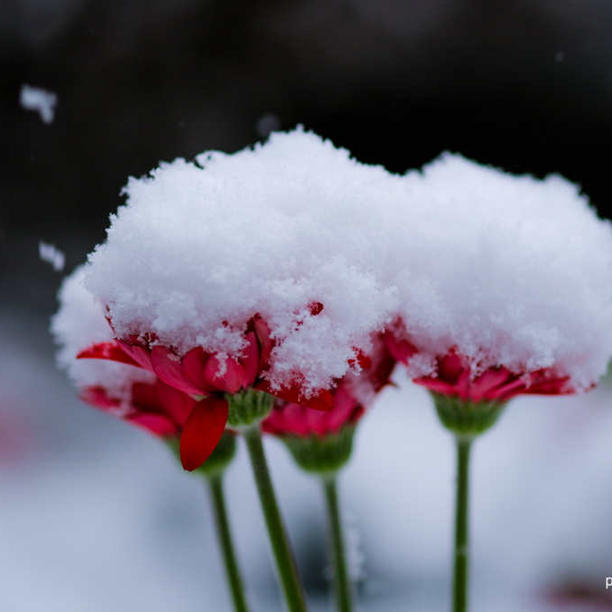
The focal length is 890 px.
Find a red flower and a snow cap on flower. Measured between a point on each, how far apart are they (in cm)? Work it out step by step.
Red flower: at (211, 382), depth ≈ 15.0 cm
Snow cap on flower: at (253, 258), depth ≈ 14.8 cm
Gap across the image ≈ 2.2 cm
Depth gap = 15.0 - 14.8 = 0.2 cm
Straight-line distance = sqrt(gap across the image^2 + depth gap^2) = sqrt(2.2^2 + 0.2^2) = 2.2 cm
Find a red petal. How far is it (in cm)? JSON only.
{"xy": [297, 398], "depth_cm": 14.7}
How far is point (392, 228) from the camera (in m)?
0.167
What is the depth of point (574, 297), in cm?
17.6
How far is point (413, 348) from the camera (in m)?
0.173
